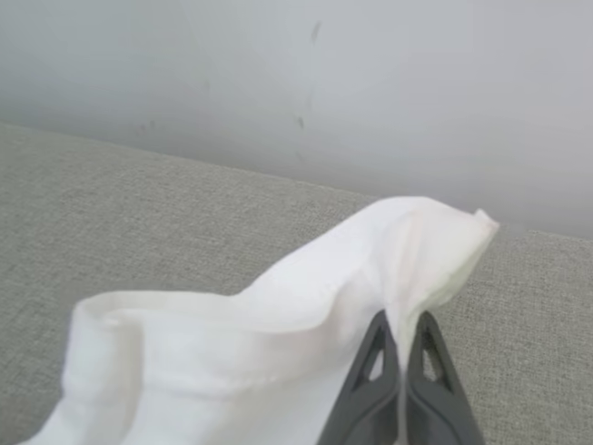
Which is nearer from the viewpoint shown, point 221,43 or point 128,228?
point 128,228

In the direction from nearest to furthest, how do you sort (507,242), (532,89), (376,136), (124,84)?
(507,242)
(532,89)
(376,136)
(124,84)

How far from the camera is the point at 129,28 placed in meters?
0.48

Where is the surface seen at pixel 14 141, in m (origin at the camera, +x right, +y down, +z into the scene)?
(-0.176, -0.051, 0.335)

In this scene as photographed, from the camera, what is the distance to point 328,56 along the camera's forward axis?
40.3cm

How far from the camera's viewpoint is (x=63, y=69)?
56.3 cm

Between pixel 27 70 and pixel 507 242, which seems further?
pixel 27 70

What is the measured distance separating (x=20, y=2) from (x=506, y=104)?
48.6cm

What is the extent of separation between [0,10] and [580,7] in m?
0.56

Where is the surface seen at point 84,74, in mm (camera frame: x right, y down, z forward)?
(-223, -158, 557)

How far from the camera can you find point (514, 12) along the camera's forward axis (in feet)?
0.96

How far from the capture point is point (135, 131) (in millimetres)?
556

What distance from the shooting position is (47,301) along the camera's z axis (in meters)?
0.24

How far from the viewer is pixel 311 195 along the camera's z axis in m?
0.27

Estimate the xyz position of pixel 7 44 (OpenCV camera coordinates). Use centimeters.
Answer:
(-31.2, -19.5, 58.3)

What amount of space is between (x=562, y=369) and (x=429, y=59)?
26.8cm

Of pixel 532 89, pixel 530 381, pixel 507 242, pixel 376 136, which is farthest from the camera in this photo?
pixel 376 136

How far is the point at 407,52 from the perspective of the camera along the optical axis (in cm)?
36.1

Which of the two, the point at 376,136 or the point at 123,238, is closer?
the point at 123,238

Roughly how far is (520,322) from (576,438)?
0.06 m

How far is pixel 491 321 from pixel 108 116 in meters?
0.49

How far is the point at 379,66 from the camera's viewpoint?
1.260ft

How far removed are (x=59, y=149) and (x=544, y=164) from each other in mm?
370
